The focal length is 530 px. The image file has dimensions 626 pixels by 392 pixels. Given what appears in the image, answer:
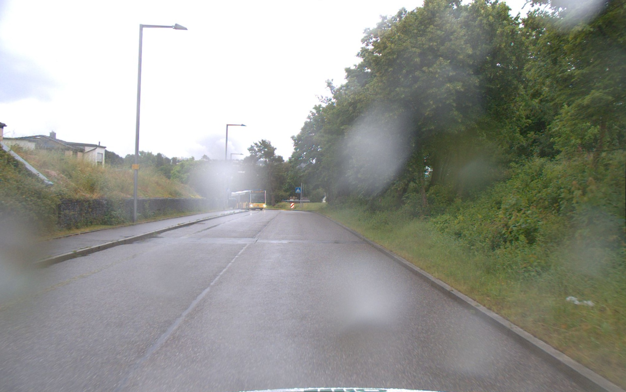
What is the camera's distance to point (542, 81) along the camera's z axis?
13097 millimetres

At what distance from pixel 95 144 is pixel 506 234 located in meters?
57.7

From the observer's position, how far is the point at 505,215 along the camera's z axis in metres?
11.3

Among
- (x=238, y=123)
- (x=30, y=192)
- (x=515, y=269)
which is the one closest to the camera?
(x=515, y=269)

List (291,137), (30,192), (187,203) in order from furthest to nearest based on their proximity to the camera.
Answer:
(291,137), (187,203), (30,192)

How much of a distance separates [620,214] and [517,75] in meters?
12.0

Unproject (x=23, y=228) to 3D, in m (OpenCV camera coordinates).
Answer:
(-7.69, 0.89, 13.73)

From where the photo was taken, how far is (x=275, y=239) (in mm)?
16599

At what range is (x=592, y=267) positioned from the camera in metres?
7.06

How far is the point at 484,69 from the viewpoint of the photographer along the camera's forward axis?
20.0 meters

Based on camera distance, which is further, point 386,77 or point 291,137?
point 291,137

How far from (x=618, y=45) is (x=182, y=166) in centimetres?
7109

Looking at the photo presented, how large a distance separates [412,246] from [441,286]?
175 inches

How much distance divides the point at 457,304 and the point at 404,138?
44.5ft

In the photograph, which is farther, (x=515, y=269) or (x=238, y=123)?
(x=238, y=123)

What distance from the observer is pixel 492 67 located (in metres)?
19.5

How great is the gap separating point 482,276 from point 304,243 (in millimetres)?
7682

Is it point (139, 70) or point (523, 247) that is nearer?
point (523, 247)

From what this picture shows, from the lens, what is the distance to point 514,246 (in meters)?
9.00

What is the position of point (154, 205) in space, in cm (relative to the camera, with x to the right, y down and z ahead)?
(-852, 65, 2745)

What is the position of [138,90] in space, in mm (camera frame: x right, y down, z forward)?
(-7705, -4159, 22510)

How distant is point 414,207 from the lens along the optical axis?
2328 cm

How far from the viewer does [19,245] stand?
12.5m
